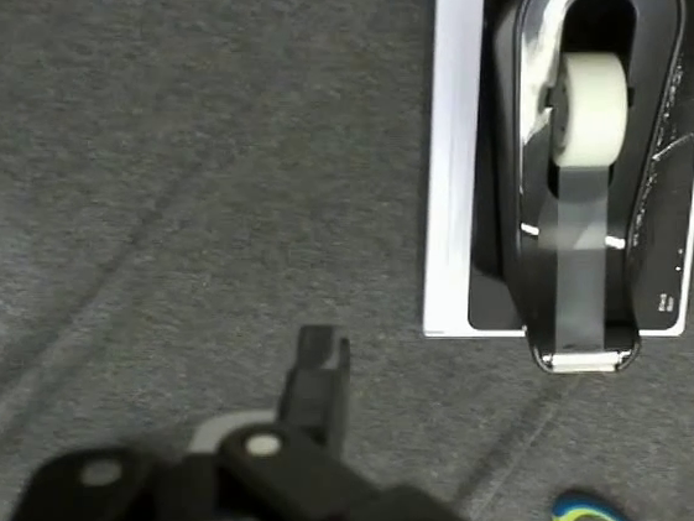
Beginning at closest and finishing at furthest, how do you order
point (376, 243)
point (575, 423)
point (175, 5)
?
1. point (175, 5)
2. point (376, 243)
3. point (575, 423)

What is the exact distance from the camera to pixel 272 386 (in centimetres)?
44.1

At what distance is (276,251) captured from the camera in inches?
16.65

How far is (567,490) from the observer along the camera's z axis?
18.38 inches

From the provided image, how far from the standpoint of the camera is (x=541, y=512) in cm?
46.9

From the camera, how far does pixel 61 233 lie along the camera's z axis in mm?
415

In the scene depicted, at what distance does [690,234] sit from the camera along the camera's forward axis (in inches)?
16.68

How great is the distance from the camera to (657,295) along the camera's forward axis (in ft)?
1.398

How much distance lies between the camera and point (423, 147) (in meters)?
0.413

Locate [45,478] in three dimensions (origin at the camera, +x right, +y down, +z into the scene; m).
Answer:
(-0.035, 0.025, 0.109)

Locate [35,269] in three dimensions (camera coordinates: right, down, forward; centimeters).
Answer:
(-13.7, 0.4, 41.7)

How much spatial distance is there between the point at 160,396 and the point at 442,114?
0.615ft

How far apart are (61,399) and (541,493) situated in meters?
0.242

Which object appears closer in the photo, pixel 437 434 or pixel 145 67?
pixel 145 67

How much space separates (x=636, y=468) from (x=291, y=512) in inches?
15.96

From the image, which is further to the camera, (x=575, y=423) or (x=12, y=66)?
(x=575, y=423)

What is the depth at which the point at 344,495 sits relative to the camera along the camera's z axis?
0.101 m

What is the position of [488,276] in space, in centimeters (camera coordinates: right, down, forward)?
(6.6, 0.8, 41.8)

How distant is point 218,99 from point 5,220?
0.107 meters

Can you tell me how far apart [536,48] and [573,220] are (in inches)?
2.65

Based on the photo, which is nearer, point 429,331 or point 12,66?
point 12,66

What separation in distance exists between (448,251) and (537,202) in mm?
72

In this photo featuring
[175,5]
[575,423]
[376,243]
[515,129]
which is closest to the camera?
[515,129]
